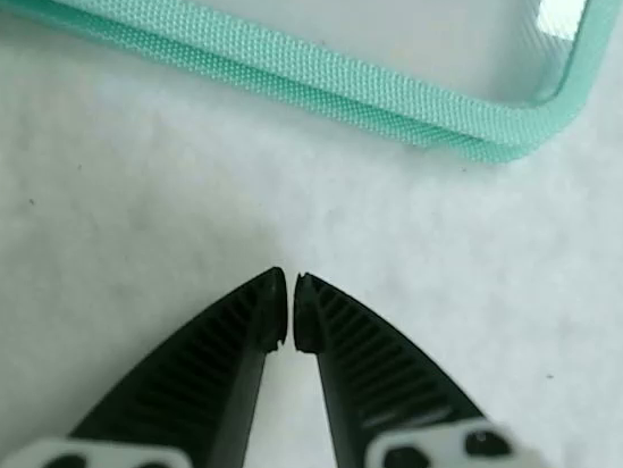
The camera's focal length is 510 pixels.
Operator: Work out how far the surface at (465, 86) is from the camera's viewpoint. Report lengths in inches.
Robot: 6.3 inches.
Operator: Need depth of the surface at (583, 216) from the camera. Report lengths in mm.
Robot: 164 millimetres.
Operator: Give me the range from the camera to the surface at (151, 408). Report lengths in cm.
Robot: 9.1 centimetres.
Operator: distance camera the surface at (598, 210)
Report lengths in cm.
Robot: 16.4 centimetres.
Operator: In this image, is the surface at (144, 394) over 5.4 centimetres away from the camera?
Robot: Yes.
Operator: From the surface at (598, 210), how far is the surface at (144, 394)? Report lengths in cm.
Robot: 14.7 centimetres.
